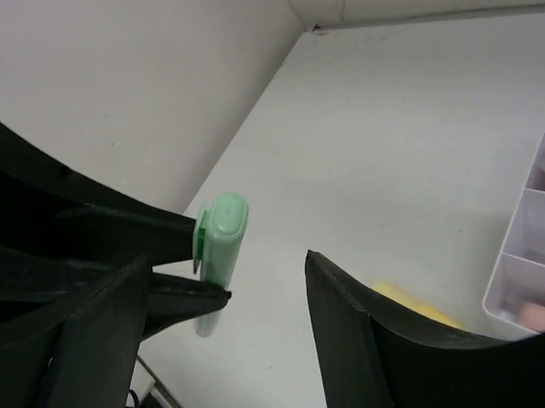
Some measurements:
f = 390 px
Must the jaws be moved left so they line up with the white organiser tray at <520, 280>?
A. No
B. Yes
A.
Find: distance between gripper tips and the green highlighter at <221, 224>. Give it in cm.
1.8 centimetres
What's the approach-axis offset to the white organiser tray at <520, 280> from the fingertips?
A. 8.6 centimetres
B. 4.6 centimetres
A.
